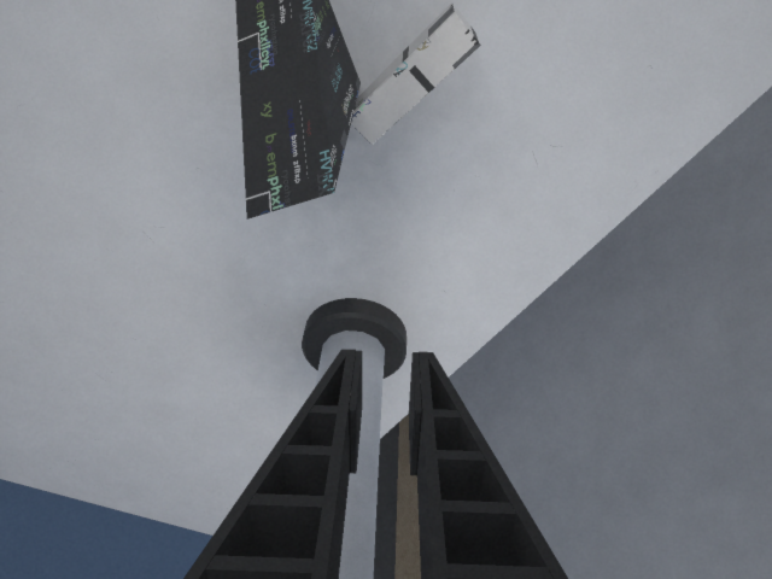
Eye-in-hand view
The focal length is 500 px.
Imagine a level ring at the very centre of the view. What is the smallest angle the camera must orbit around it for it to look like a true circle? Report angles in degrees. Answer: 41
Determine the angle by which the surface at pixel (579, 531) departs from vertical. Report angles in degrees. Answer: 0
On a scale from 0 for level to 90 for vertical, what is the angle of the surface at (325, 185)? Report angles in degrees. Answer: 59
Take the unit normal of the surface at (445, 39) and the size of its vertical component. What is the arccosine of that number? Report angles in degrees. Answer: 0
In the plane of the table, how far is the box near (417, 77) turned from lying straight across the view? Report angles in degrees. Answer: 44
